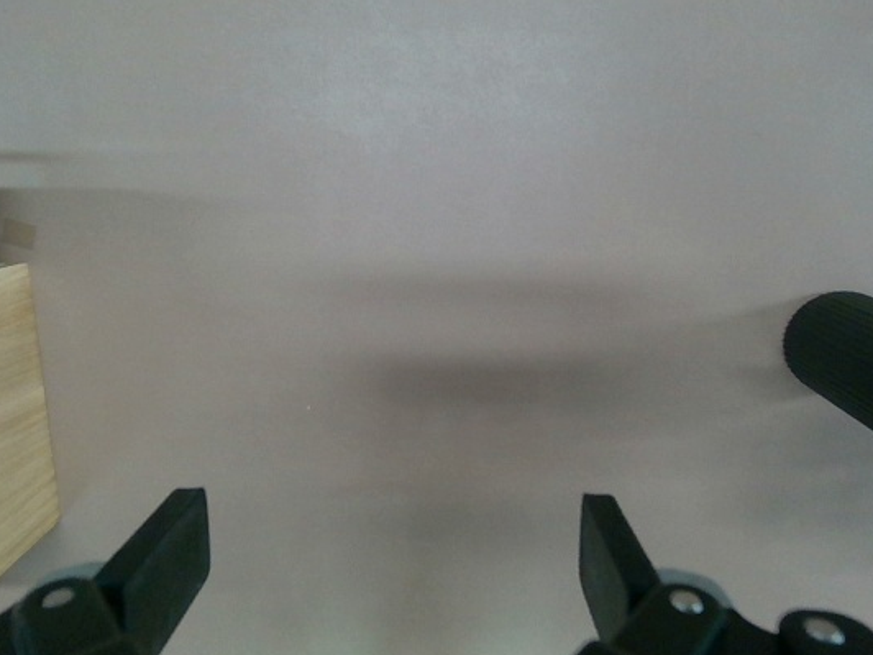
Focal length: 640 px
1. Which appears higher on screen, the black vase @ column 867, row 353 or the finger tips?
the black vase @ column 867, row 353
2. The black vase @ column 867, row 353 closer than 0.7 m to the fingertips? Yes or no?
yes
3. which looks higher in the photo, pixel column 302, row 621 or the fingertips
the fingertips
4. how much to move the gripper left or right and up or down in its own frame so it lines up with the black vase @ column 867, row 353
0.327 m to the right; 0.033 m down
